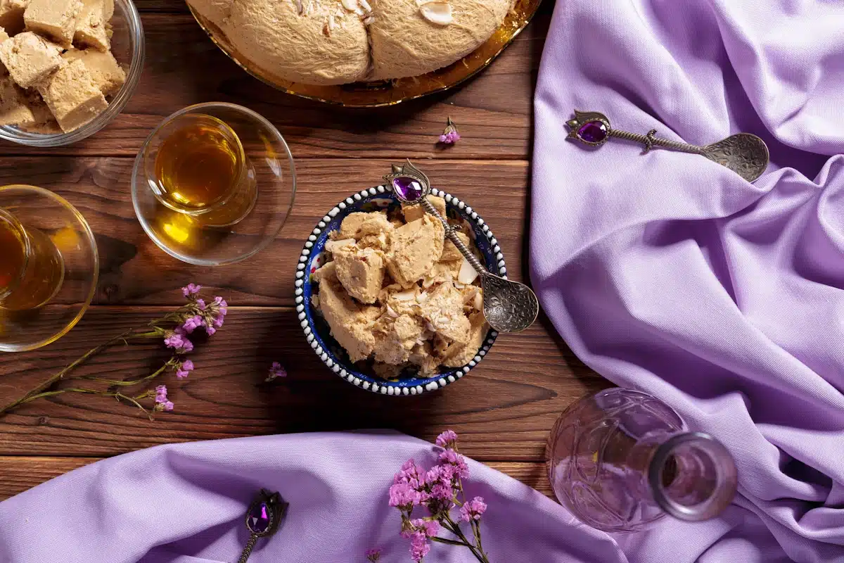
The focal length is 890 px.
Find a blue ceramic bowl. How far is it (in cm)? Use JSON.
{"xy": [320, 324], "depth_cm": 50.9}
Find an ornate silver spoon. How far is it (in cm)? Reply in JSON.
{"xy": [720, 152], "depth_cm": 54.4}
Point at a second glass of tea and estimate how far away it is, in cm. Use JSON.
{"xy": [201, 169], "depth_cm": 53.5}
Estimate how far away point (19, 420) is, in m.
0.555
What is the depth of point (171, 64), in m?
0.555
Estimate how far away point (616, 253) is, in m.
0.533
